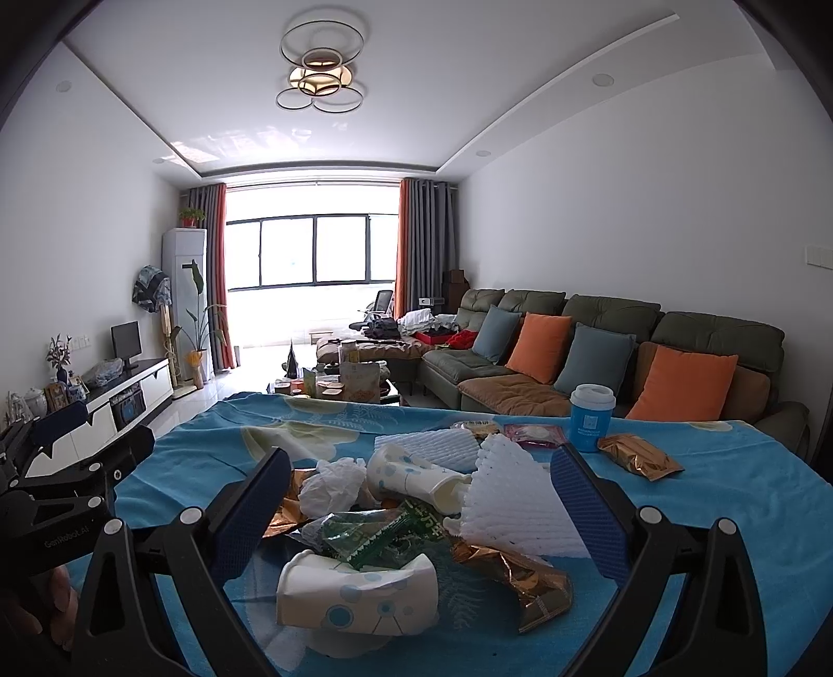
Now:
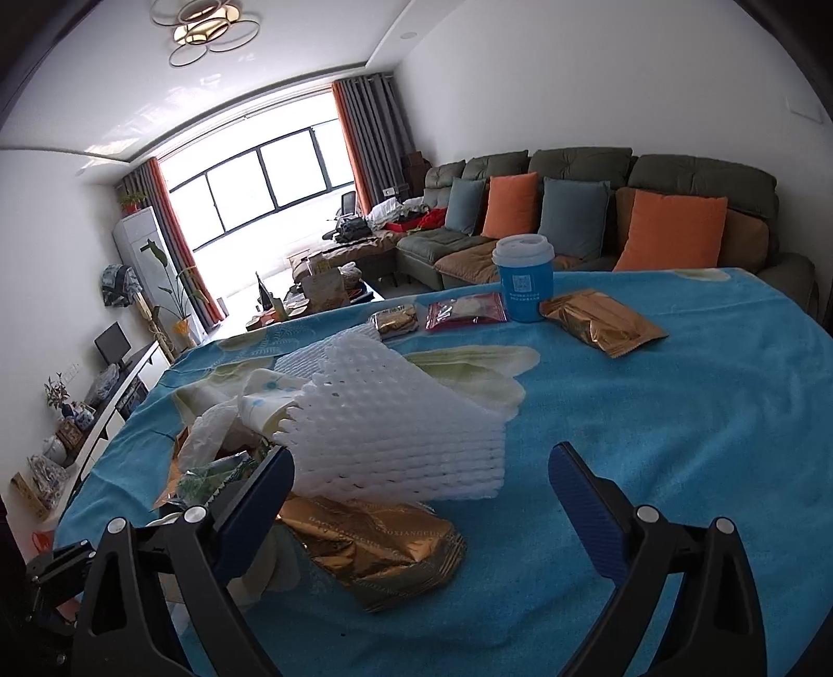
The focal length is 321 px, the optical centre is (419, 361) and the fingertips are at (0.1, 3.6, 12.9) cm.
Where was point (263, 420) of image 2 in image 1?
[430, 486]
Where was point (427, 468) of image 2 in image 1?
[558, 533]
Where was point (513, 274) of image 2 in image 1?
[586, 414]
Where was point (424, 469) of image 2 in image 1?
[556, 533]
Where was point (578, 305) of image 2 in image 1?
[625, 443]
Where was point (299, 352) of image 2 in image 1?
[400, 437]
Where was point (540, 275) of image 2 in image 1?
[603, 418]
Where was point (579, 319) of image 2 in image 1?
[626, 453]
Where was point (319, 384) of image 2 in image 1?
[486, 467]
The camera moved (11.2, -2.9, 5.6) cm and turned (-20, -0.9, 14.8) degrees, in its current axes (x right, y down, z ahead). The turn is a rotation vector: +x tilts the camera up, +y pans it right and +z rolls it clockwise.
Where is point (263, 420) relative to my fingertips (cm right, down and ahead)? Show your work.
Match in image 1: (430, 486)
Lens distortion: too large to triangulate
Depth ~ 16.7 cm
Right of the camera ~ -9.0 cm
Down from the camera ~ 3.4 cm
From the fingertips = (right, down, depth) - fingertips = (-9.0, 3.4, 16.7) - (0.1, 3.6, 12.9) = (-9.1, -0.2, 3.8) cm
Is that point where the fingertips would close? no
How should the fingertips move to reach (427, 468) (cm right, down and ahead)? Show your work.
Match in image 1: (558, 533)
Lens distortion: too large to triangulate
Depth ~ 14.5 cm
Right of the camera ~ 0.4 cm
Down from the camera ~ 5.1 cm
From the fingertips = (right, down, depth) - fingertips = (0.4, 5.1, 14.5) - (0.1, 3.6, 12.9) = (0.3, 1.5, 1.6) cm
Is that point where the fingertips would close? maybe
